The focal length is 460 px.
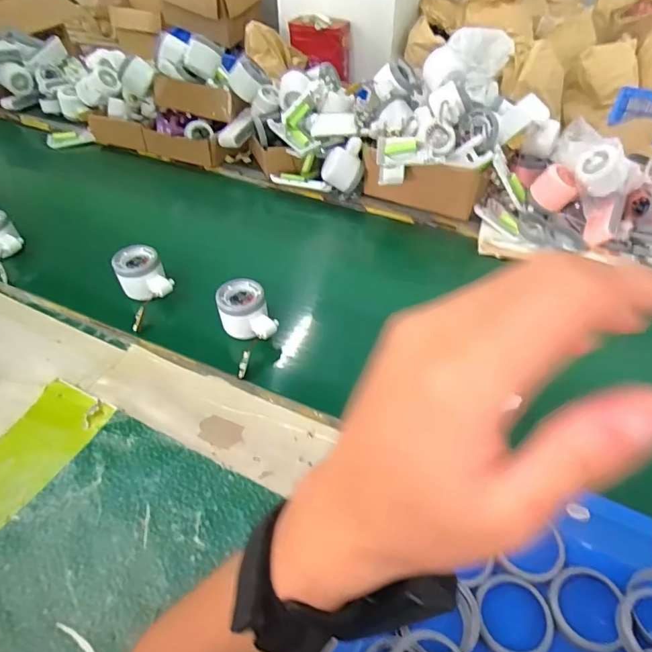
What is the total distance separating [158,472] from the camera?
1.452ft

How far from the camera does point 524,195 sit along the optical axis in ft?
2.368

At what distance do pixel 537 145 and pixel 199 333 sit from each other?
890 millimetres

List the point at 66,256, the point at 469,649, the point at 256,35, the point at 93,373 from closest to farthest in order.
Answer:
the point at 469,649 < the point at 93,373 < the point at 66,256 < the point at 256,35

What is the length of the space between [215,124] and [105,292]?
23.82 inches

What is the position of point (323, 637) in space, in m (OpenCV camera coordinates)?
(-0.001, 0.125, 0.178)

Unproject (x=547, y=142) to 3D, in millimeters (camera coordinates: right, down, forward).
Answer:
(349, -287, 736)

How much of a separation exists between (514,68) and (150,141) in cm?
201.7

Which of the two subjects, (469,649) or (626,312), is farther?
(469,649)

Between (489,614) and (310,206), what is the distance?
0.731m

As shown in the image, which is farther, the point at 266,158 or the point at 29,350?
the point at 266,158

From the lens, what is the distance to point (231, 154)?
0.905 meters

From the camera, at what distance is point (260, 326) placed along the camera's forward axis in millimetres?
561

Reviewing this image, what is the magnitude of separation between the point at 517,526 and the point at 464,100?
72.2 cm

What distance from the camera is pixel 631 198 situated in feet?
2.312

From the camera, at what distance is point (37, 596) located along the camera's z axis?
369 millimetres

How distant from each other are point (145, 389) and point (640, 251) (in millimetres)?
679

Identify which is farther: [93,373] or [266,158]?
[266,158]

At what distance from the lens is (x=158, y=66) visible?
34.87 inches

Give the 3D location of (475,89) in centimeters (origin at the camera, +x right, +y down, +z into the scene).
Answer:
(74.2, -116.9, 234.6)

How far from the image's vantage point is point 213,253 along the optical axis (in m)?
1.316

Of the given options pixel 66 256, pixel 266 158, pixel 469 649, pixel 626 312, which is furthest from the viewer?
pixel 66 256

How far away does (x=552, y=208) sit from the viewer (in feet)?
2.314
